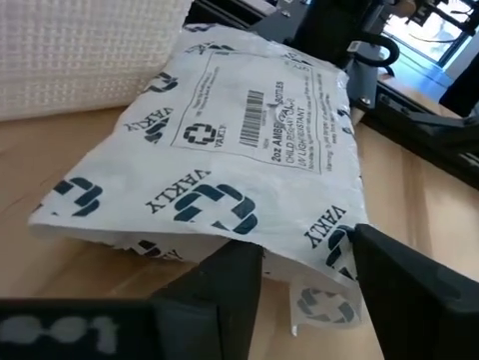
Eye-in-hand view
Shift the hand to face the white patterned pack located at (225, 163): how much over and up or down? [centimeters] Just the number. Count right and up as positive.
Answer: [-3.0, 2.3]
Report the distance the white patterned pack located at (225, 163) lies ahead of the fingertips along the gripper's heading. [centimeters] Just the number.
Answer: 1.4
